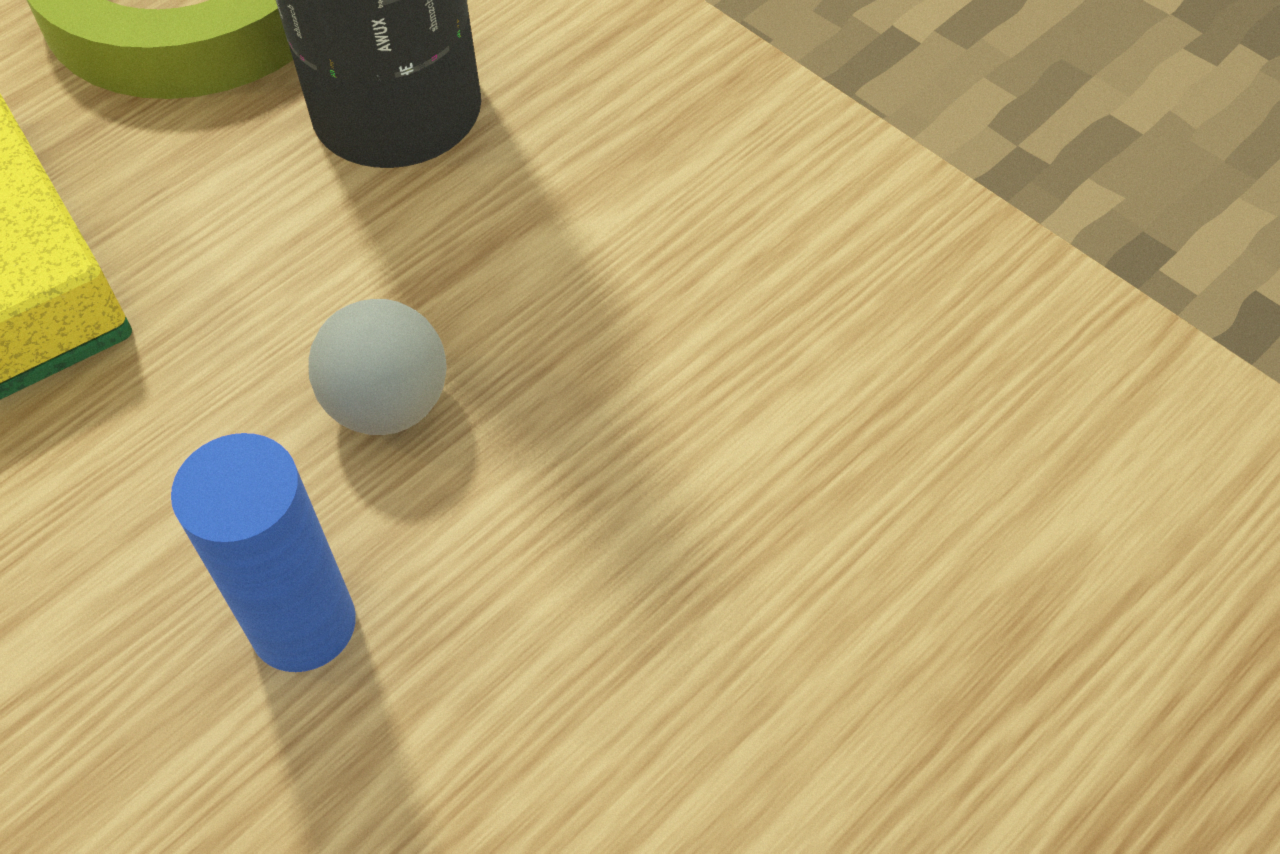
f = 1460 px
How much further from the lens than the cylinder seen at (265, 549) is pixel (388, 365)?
0.067 m

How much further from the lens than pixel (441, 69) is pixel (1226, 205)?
1.120 m

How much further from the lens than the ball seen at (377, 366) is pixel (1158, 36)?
1.327 m

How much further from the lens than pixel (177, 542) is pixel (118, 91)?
0.097 m

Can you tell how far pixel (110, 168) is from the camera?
0.498 m

